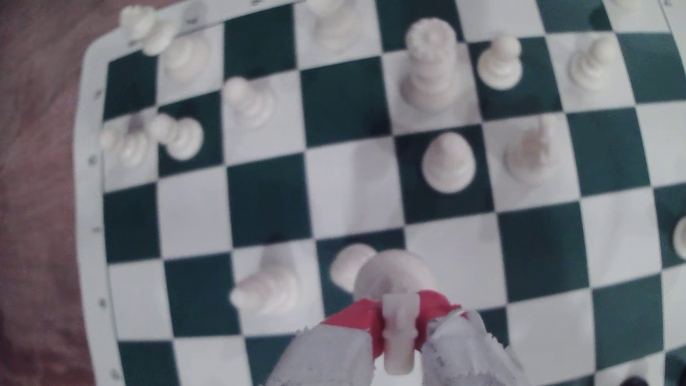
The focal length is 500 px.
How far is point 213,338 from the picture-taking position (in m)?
0.21

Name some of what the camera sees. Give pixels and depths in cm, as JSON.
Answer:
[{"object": "knight", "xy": [398, 334], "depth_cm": 9.9}]

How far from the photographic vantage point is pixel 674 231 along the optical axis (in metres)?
0.17

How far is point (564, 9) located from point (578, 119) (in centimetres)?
5.6

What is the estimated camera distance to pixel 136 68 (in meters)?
0.23

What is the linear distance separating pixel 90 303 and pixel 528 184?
0.717 feet

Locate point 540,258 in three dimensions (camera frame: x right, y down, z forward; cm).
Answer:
(7.9, 2.6, 18.6)

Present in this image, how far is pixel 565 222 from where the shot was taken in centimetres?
18.6

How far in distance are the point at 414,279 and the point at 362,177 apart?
0.08 m

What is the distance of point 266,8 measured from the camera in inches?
8.85

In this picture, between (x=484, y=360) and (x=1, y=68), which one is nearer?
(x=484, y=360)

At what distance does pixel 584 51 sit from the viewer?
193 millimetres

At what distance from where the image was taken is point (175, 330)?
21.1 cm

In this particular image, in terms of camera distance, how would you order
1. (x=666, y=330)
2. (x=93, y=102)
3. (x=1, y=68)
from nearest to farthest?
(x=666, y=330), (x=93, y=102), (x=1, y=68)

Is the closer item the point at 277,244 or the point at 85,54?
the point at 277,244

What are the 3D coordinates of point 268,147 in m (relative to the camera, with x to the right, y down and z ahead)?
(-0.032, -0.020, 0.214)

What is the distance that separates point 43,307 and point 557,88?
29.3 centimetres

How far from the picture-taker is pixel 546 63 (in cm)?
19.6
